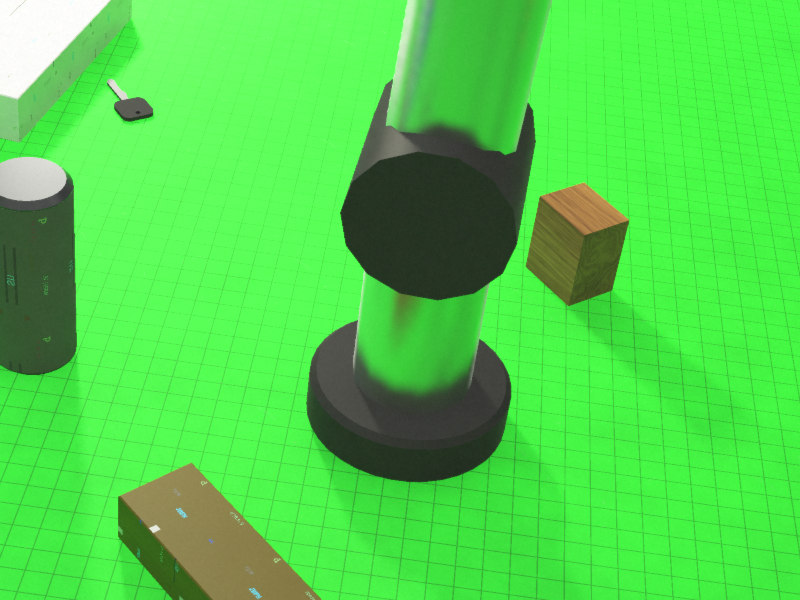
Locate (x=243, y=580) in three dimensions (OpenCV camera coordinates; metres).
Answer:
(-0.083, 0.148, 0.847)

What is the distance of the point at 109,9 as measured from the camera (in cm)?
130.6

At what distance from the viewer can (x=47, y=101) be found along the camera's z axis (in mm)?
1230

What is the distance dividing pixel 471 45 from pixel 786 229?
1.633 ft

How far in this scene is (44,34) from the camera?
1.249m

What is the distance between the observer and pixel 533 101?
1.328 m

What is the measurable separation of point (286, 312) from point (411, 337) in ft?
0.572

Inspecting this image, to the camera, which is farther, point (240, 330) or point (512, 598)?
point (240, 330)

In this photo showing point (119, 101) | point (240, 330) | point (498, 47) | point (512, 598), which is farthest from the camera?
point (119, 101)

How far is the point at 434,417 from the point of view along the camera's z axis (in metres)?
0.961

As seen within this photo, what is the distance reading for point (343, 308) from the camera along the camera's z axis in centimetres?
108.8

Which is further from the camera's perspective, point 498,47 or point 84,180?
point 84,180

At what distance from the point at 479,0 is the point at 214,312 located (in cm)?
36.1

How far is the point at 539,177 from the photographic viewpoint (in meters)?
1.241

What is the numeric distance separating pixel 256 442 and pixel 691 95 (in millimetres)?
576

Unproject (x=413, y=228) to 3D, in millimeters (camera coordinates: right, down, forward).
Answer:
(7, -38, 859)

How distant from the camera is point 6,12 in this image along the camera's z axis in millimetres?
1269

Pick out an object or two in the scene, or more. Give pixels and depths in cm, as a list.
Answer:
- key (130, 105): 125.0 cm
- block (576, 243): 108.9 cm
